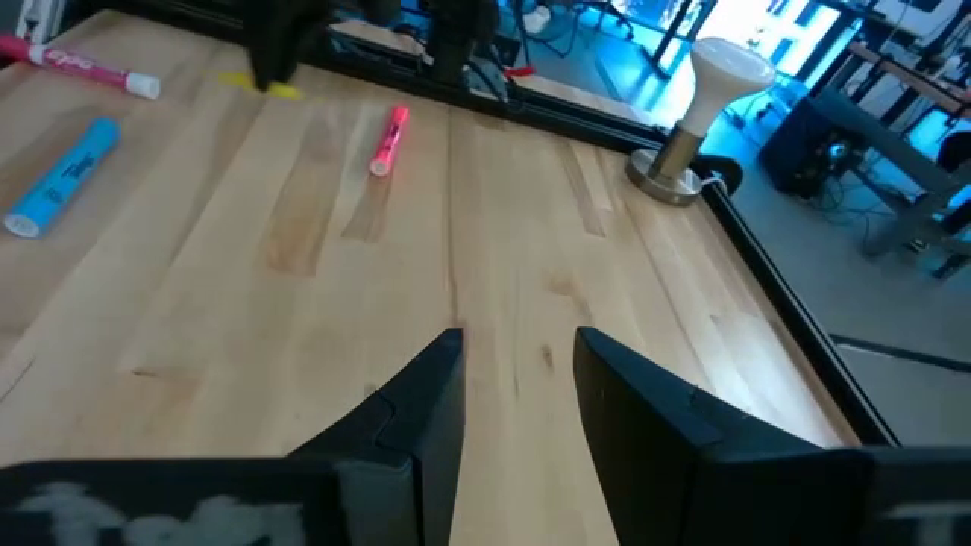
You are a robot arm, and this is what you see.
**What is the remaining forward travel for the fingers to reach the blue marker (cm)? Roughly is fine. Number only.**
18

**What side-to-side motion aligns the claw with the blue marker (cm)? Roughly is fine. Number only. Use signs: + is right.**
-27

